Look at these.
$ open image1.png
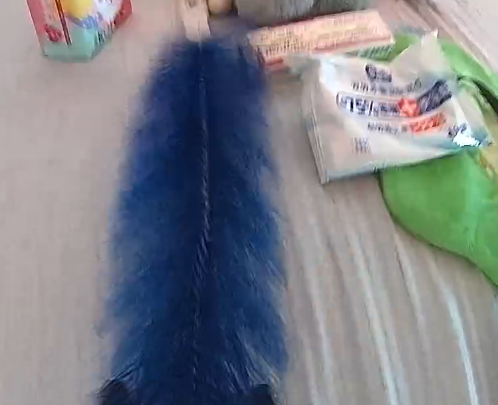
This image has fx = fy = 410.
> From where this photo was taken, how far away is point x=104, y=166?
The scene depth at point x=104, y=166 is 0.189 m.
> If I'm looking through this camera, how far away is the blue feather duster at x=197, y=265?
Judging by eye, the blue feather duster at x=197, y=265 is 0.125 m from the camera.
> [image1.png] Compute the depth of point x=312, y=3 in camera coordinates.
The scene depth at point x=312, y=3 is 0.240 m.
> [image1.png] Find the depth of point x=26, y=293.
Measured from the camera, point x=26, y=293 is 0.149 m away.
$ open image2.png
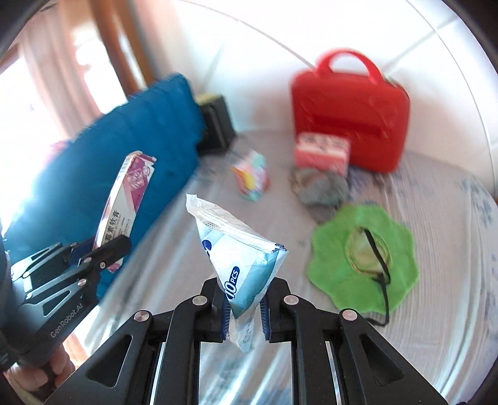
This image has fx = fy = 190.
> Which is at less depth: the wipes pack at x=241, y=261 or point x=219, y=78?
In the comparison between the wipes pack at x=241, y=261 and point x=219, y=78, the closer to the camera is the wipes pack at x=241, y=261.
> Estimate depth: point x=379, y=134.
Looking through the camera, point x=379, y=134 is about 0.303 m away.
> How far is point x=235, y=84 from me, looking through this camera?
The z-distance from the camera to point x=235, y=84 is 0.547 m.
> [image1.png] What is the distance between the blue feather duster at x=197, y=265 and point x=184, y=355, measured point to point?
The estimated distance from point x=184, y=355 to the blue feather duster at x=197, y=265 is 0.029 m.
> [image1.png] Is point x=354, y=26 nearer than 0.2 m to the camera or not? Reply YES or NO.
NO
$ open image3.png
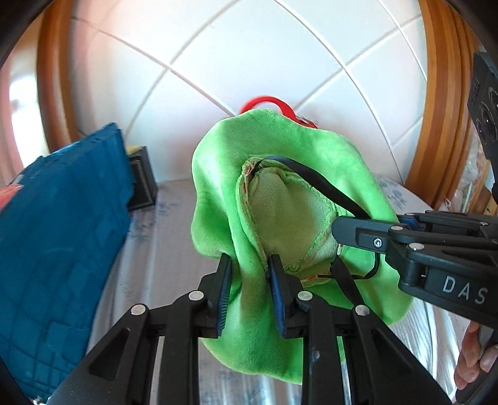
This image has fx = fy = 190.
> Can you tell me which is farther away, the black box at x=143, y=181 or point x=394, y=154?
Of the black box at x=143, y=181 and point x=394, y=154, the more remote from the camera is point x=394, y=154.
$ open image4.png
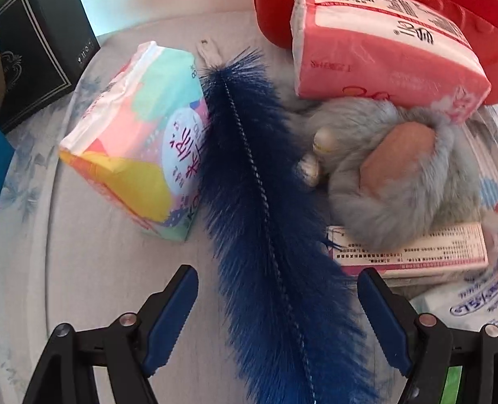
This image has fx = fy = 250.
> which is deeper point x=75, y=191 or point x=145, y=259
Between point x=75, y=191 and point x=145, y=259, the greater distance from the camera belongs to point x=75, y=191.
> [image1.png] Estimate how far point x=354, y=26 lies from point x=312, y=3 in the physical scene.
A string stretched from point x=312, y=3 to point x=354, y=26 would measure 0.030 m.
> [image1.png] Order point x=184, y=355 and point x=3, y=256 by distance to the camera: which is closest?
Of point x=184, y=355 and point x=3, y=256, the camera is closer to point x=184, y=355.
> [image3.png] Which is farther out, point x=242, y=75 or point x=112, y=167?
Between point x=242, y=75 and point x=112, y=167, the greater distance from the camera belongs to point x=242, y=75.
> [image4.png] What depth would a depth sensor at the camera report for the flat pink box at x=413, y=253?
From the lens, the flat pink box at x=413, y=253 is about 0.100 m away.
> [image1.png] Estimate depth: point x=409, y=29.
The distance from the camera to point x=409, y=29 is 0.315 m.
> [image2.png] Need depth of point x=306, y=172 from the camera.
The distance from the camera to point x=306, y=172 comes out to 0.362 m.
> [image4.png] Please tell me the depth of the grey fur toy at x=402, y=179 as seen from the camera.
Relative to the camera, the grey fur toy at x=402, y=179 sits at a depth of 0.093 m.
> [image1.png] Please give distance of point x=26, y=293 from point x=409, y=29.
Measured point to point, point x=26, y=293 and point x=409, y=29 are 0.344 m apart.
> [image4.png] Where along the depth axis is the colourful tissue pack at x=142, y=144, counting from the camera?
Judging by eye, the colourful tissue pack at x=142, y=144 is 0.089 m from the camera.
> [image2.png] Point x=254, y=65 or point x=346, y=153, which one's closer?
Looking at point x=346, y=153 and point x=254, y=65, what sits nearer the lens is point x=346, y=153.
